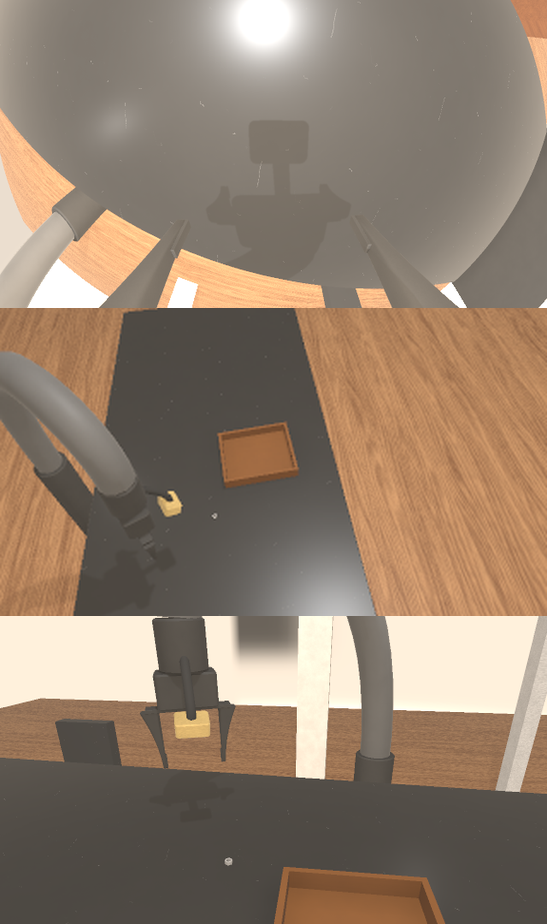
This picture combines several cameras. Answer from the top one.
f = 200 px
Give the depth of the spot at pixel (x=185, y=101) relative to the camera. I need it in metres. 0.158 metres
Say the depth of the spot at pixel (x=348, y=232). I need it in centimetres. 22.1 centimetres
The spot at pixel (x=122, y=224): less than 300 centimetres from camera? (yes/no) Yes
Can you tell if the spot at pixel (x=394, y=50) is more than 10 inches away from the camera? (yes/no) No
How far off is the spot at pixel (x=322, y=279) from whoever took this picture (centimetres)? 26.2 centimetres
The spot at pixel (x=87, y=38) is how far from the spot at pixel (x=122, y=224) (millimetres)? 1673 millimetres
